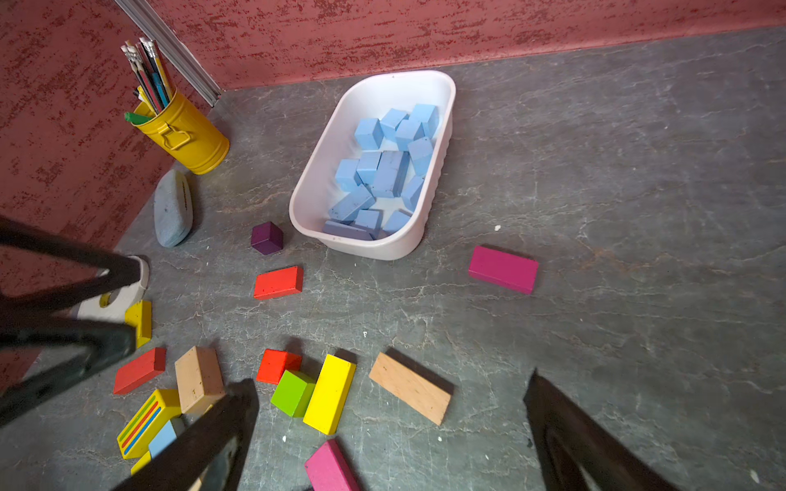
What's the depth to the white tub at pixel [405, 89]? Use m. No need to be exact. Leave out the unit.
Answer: 0.39
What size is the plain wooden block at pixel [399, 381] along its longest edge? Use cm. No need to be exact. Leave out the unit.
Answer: 7
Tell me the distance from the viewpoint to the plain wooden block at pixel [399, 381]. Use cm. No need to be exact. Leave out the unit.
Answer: 25
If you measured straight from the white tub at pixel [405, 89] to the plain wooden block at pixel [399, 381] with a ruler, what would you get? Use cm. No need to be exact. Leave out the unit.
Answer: 35
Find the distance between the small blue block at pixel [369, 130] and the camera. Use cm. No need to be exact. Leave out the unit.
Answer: 40
